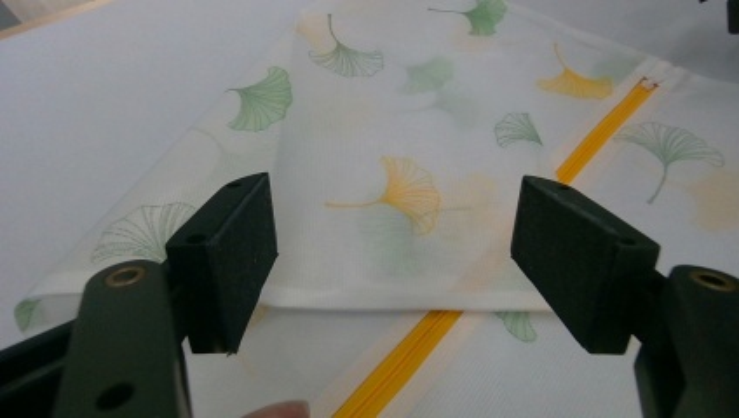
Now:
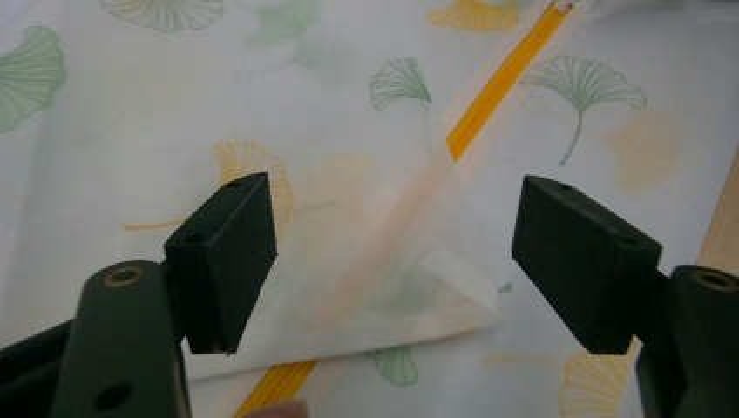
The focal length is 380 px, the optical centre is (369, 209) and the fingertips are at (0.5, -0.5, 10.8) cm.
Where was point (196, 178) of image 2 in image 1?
[370, 178]
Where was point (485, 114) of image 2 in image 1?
[585, 158]
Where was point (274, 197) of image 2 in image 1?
[425, 198]
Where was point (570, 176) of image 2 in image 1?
[656, 213]
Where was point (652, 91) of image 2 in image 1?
[729, 154]
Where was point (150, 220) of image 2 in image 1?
[342, 201]
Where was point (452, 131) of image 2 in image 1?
[559, 168]
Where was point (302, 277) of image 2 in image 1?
[449, 256]
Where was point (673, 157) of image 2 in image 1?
out of view
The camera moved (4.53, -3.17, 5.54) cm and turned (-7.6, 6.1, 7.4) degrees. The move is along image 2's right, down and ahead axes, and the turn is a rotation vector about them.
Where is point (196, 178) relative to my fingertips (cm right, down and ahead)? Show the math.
Same point in image 1: (370, 178)
Lens distortion: small
Without the rotation = (370, 178) rotated by (7.6, -6.1, -7.4) degrees = (322, 129)
Disparity in x = 322 − 196 = 126 px
Pixels from centre = 322 − 369 = -47 px
Depth = (focal length × move right − pixels from centre × move ahead) ÷ disparity = (380 × 4.53 − (-47) × 5.54) ÷ 126 = (1721.4 − (-260.38)) ÷ 126 = 1981.78 ÷ 126 = 15.7 cm
Right of the camera = (x − centre x) × depth ÷ focal length = (196 − 369) × 15.7 ÷ 380 = -7.1 cm
Down from the camera = (y − centre y) × depth ÷ focal length = (178 − 209) × 15.7 ÷ 380 = -1.3 cm
From the fingertips = (right, down, depth) − fingertips = (-7.1, -1.3, 15.7) − (0.5, -0.5, 10.8) = (-7.6, -0.8, 4.9) cm
Is that point where the fingertips would close? no
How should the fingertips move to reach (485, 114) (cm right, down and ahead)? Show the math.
Same point in image 1: (585, 158)
Lens distortion: small
Without the rotation = (585, 158) rotated by (7.6, -6.1, -7.4) degrees = (529, 85)
Disparity in x = 529 − 485 = 44 px
Pixels from centre = 529 − 369 = 160 px
Depth = (focal length × move right − pixels from centre × move ahead) ÷ disparity = (380 × 4.53 − 160 × 5.54) ÷ 44 = (1721.4 − 886.4) ÷ 44 = 835 ÷ 44 = 19.0 cm
Right of the camera = (x − centre x) × depth ÷ focal length = (485 − 369) × 19.0 ÷ 380 = 5.8 cm
Down from the camera = (y − centre y) × depth ÷ focal length = (114 − 209) × 19.0 ÷ 380 = -4.8 cm
From the fingertips = (right, down, depth) − fingertips = (5.8, -4.8, 19.0) − (0.5, -0.5, 10.8) = (5.3, -4.3, 8.2) cm
Is that point where the fingertips would close? no
